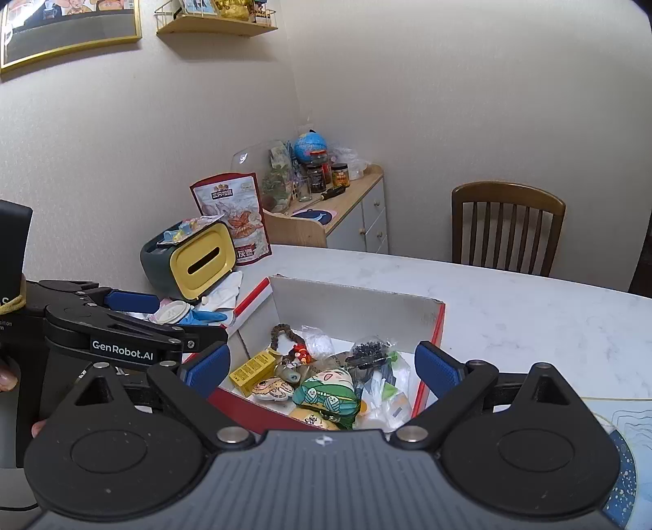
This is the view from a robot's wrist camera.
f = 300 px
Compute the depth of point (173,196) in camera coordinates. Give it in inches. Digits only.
28.7

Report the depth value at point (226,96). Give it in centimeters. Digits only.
82.7

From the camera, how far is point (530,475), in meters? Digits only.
0.037

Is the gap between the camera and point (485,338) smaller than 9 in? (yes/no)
no

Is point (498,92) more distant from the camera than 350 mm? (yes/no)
yes

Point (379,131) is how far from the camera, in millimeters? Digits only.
1126

